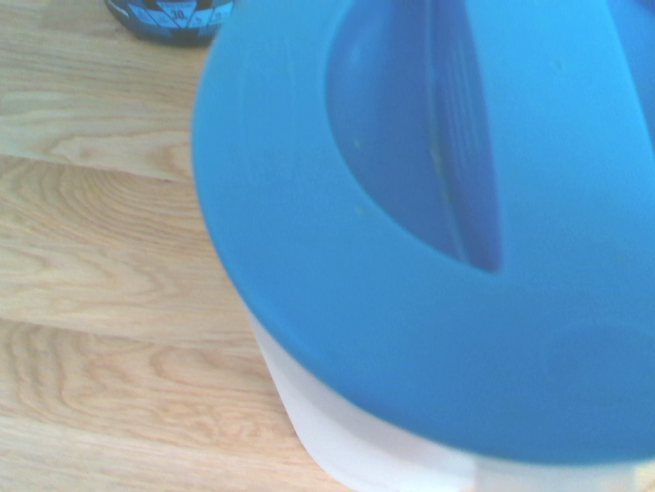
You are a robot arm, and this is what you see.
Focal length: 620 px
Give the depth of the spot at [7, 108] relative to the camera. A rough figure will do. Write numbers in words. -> Thirty-five centimetres
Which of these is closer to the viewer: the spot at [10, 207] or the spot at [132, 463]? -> The spot at [132, 463]
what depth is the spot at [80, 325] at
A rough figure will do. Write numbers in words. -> Thirty centimetres
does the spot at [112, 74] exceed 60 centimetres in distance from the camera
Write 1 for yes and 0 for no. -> 0
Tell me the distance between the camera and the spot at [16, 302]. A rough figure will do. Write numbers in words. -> Thirty centimetres
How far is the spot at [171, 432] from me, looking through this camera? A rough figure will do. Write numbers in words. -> Twenty-eight centimetres
